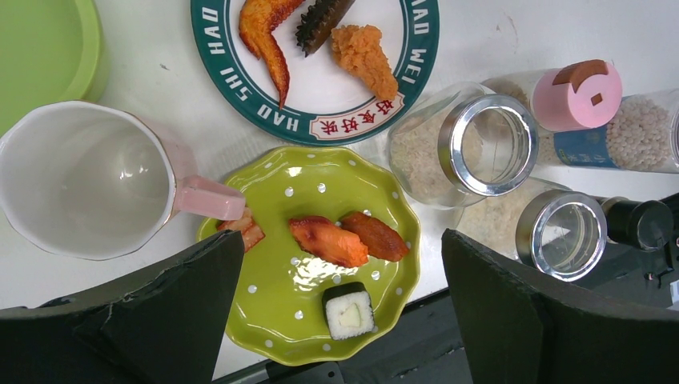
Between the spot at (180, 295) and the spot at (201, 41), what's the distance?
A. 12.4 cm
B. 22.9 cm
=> B.
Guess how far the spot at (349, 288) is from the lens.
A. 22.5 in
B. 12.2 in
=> B.
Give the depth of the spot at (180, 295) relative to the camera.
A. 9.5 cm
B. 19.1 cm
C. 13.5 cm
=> A.
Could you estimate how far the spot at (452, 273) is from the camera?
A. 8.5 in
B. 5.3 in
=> B.
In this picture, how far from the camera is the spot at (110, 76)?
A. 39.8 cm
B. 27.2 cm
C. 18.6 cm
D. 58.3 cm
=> B.
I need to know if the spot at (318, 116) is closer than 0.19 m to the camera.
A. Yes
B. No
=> B.
